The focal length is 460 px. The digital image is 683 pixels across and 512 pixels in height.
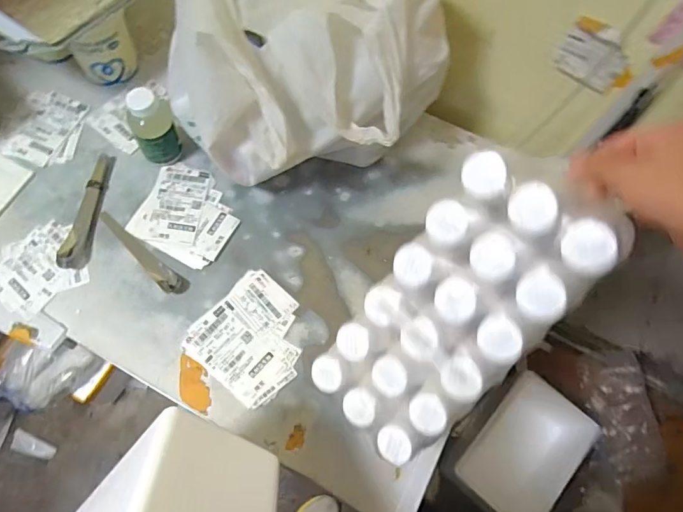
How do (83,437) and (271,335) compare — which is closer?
(271,335)

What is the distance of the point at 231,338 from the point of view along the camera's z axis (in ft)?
2.085

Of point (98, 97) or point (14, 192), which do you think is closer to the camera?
point (14, 192)

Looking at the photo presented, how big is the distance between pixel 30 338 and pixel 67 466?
0.877 metres

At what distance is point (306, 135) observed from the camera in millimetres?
617

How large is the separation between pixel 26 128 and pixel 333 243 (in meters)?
0.533

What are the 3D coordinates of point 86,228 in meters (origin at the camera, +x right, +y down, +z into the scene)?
(-0.384, -0.041, 0.666)

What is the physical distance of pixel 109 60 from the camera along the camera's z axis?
714 mm

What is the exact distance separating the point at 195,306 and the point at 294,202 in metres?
0.222

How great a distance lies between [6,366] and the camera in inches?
39.11

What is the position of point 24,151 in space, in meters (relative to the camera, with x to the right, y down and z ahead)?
(-0.504, -0.167, 0.700)

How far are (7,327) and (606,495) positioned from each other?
4.754 feet

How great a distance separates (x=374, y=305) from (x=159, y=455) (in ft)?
0.783

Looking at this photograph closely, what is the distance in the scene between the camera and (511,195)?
39.7cm

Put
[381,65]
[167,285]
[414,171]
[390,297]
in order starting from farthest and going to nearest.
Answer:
[414,171]
[167,285]
[381,65]
[390,297]

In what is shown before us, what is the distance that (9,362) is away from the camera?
100.1cm

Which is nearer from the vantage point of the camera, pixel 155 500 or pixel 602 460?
pixel 155 500

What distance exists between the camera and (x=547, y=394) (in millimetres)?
1221

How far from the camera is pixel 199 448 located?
0.398 m

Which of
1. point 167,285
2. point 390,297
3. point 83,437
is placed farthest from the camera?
point 83,437

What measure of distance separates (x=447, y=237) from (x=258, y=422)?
0.363 metres

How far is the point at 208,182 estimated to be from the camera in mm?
714

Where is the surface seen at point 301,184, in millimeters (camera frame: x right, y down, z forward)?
(-66, -115, 734)
